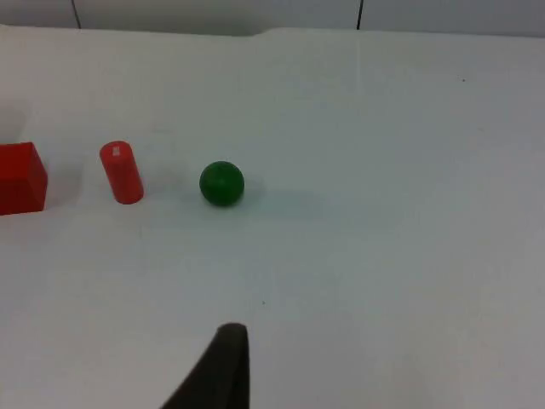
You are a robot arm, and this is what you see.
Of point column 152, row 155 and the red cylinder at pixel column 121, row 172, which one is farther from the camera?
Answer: Point column 152, row 155.
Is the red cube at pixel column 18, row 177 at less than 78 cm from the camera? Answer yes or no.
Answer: Yes.
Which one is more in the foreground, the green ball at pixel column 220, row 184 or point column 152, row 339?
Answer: Point column 152, row 339.
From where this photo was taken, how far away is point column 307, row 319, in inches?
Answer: Approx. 17 in.
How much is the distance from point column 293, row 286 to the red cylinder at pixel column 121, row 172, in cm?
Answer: Approx. 19 cm.
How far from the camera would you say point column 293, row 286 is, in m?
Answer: Approx. 0.46 m.
